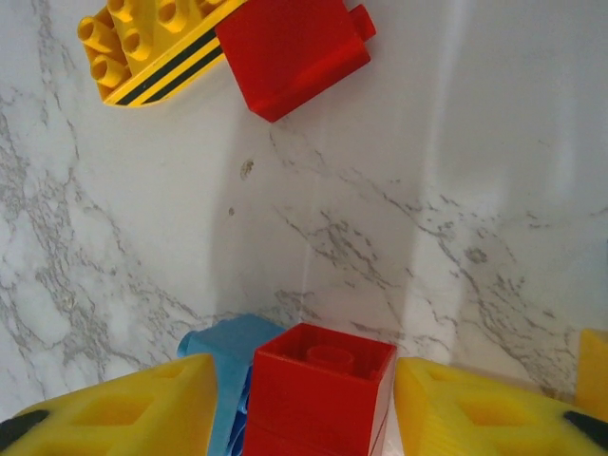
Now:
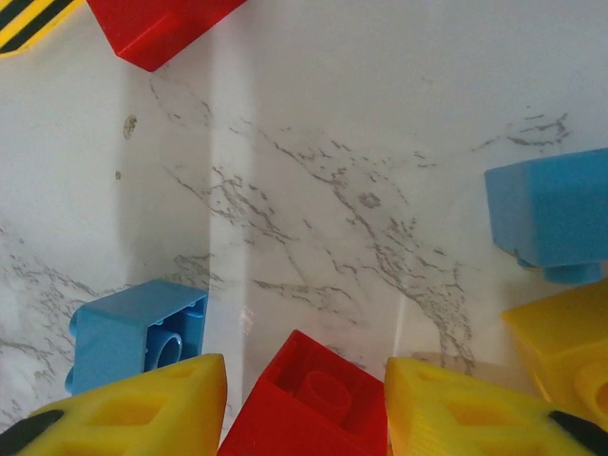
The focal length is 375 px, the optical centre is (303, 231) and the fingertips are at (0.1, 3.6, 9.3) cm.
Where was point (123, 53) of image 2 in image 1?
[255, 108]
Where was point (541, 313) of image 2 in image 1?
out of view
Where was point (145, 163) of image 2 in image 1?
[257, 203]
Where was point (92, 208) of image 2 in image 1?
[204, 239]
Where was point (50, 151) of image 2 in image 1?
[174, 186]
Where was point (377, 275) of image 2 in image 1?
[479, 331]
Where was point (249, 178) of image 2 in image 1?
[355, 224]
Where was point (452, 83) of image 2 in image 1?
[572, 147]
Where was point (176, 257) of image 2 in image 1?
[277, 292]
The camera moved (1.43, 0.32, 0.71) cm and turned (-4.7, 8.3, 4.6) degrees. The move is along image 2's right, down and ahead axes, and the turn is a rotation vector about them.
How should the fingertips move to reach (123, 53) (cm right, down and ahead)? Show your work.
In image 1: (255, 108)
Lens distortion: small
Corrected for the turn = (255, 108) rotated by (4.7, -8.3, -4.6) degrees = (184, 75)
Parallax in x = 184 - 123 = 61 px
Pixels from centre = 184 - 303 = -119 px
Depth = (focal length × move right - pixels from centre × move ahead) / parallax = (375 × 1.43 - (-119) × 0.71) / 61 = (536.25 - (-84.49)) / 61 = 620.74 / 61 = 10.2 cm
Right of the camera = (x - centre x) × depth / focal length = (123 - 303) × 10.2 / 375 = -4.9 cm
Down from the camera = (y - centre y) × depth / focal length = (53 - 231) × 10.2 / 375 = -4.8 cm
From the fingertips = (right, down, depth) - fingertips = (-4.9, -4.8, 10.2) - (0.1, 3.6, 9.3) = (-5.0, -8.4, 0.9) cm
Would the fingertips close on that exact spot? no
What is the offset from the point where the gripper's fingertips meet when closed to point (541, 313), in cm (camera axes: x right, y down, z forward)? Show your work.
In image 1: out of view, so can't triangulate
Depth by eye ≈ 8.8 cm
Right of the camera = (x - centre x) × depth / focal length = (541 - 303) × 8.8 / 375 = 5.6 cm
Down from the camera = (y - centre y) × depth / focal length = (313 - 231) × 8.8 / 375 = 1.9 cm
From the fingertips = (right, down, depth) - fingertips = (5.6, 1.9, 8.8) - (0.1, 3.6, 9.3) = (5.5, -1.7, -0.5) cm
Would the fingertips close on that exact spot? no
